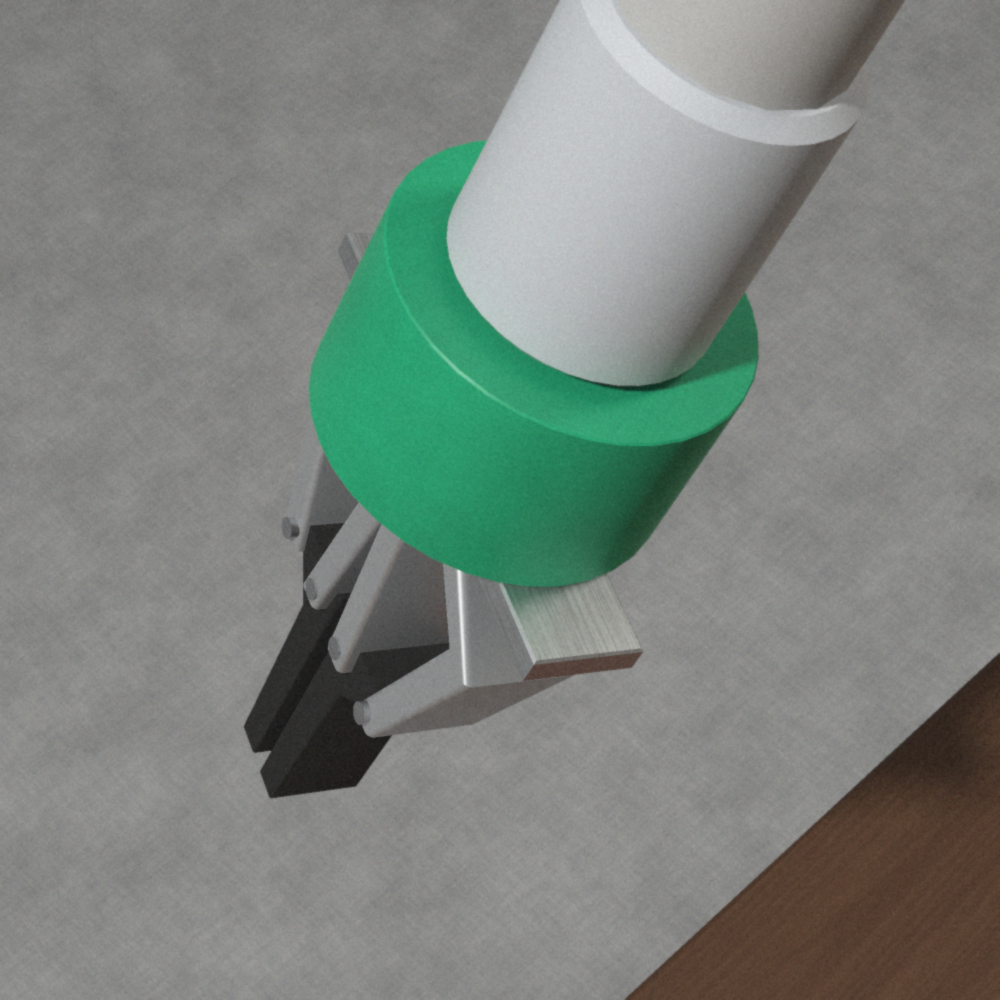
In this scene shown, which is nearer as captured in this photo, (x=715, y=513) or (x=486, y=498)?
(x=486, y=498)

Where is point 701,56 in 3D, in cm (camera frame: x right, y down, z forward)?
(3.0, -6.5, 37.3)

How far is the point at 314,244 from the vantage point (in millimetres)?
2022

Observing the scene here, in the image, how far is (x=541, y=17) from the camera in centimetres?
214.9

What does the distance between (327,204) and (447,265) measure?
1639 mm

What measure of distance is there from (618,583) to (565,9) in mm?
1421

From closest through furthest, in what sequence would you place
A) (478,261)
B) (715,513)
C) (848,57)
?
(848,57) → (478,261) → (715,513)

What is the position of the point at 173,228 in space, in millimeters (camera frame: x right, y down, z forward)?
(-263, -219, 2048)

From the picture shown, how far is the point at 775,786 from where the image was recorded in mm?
1692

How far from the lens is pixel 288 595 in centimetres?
182.4

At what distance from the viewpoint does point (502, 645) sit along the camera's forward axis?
1.495 feet

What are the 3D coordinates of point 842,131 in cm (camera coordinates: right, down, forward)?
(5.2, -5.6, 38.7)

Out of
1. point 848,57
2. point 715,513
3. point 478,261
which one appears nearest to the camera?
point 848,57

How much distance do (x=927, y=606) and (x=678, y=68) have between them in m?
1.421

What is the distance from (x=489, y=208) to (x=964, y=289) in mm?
1564

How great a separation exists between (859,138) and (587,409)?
5.446 feet

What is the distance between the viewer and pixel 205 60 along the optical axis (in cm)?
216.0

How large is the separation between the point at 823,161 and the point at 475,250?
59 millimetres

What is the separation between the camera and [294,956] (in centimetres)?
165.4

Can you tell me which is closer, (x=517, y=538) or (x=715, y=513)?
(x=517, y=538)

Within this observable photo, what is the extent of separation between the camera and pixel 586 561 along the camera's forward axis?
1.449 ft

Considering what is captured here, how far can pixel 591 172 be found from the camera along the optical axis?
0.388 m

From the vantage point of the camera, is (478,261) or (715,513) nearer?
(478,261)
